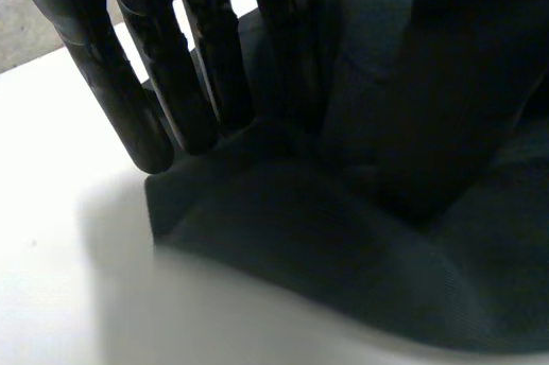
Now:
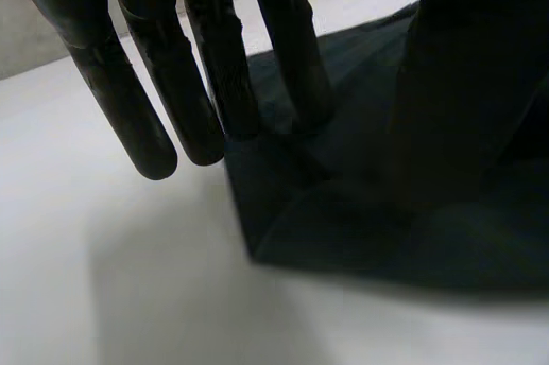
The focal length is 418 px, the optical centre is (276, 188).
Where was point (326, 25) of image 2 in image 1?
hidden
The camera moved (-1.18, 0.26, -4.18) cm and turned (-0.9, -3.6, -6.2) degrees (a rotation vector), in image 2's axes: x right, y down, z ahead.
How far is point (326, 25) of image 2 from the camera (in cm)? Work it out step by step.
Match in image 1: hidden, so can't triangulate
Depth ≈ 36.1 cm
